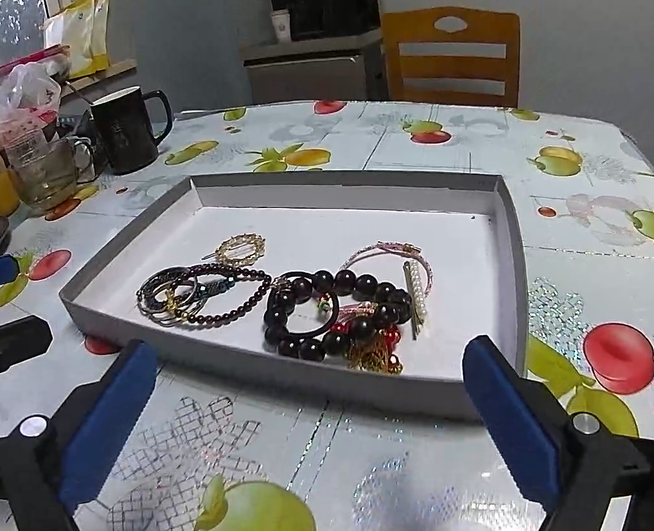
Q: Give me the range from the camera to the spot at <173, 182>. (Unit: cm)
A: Approx. 45.8cm.
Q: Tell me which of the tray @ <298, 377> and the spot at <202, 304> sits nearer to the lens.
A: The tray @ <298, 377>.
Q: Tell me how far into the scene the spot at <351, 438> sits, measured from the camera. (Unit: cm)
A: Approx. 17.8cm.
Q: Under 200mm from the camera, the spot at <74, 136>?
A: No.
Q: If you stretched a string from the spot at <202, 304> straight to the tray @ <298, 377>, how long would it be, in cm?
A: Approx. 11.2cm.
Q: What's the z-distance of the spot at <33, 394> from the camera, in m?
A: Approx. 0.207m.
